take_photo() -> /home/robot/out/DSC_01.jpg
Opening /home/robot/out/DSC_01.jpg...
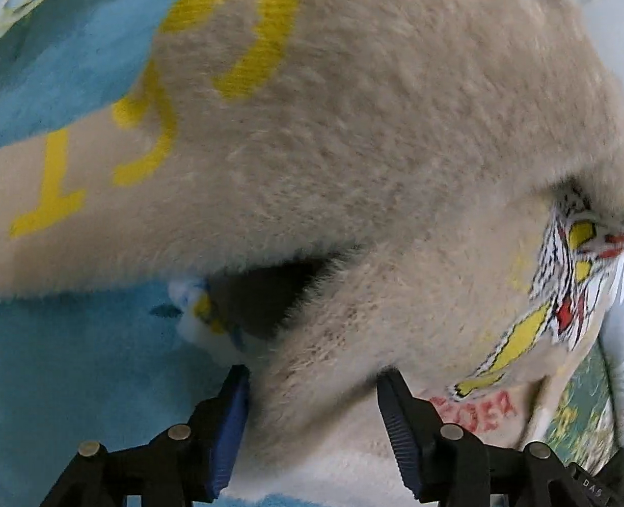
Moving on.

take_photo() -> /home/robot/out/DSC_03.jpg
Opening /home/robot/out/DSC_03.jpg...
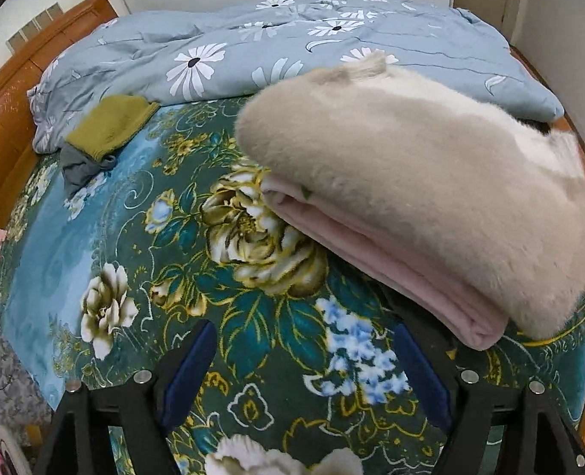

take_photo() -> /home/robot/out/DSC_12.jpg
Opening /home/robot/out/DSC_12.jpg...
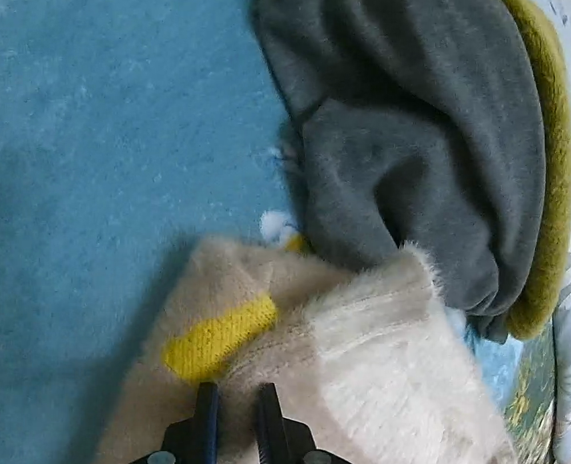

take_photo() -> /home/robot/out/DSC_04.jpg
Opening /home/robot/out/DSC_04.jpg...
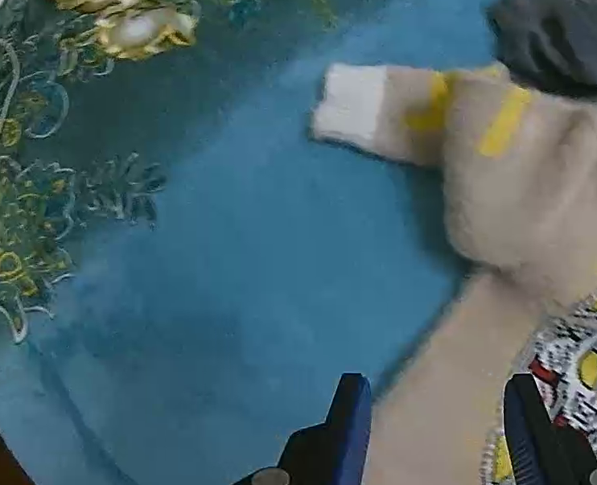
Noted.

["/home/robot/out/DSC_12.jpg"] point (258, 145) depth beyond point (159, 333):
3 centimeters.
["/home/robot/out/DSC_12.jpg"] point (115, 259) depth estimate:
11 centimeters.
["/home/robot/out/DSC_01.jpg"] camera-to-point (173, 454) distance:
6 centimeters.
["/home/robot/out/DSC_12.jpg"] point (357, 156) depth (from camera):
16 centimeters.
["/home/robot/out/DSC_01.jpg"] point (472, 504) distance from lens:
4 centimeters.
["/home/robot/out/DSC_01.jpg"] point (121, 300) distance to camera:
13 centimeters.
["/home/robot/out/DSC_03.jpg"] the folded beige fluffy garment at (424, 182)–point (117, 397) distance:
19 centimeters.
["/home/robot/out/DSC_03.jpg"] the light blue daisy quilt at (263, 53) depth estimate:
47 centimeters.
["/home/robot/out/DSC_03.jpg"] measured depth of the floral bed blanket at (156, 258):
37 centimeters.
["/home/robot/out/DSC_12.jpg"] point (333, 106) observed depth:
16 centimeters.
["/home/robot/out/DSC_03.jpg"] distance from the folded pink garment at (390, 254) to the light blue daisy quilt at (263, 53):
51 centimeters.
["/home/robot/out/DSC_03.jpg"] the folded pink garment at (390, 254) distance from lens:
22 centimeters.
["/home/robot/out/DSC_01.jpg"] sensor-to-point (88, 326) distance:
13 centimeters.
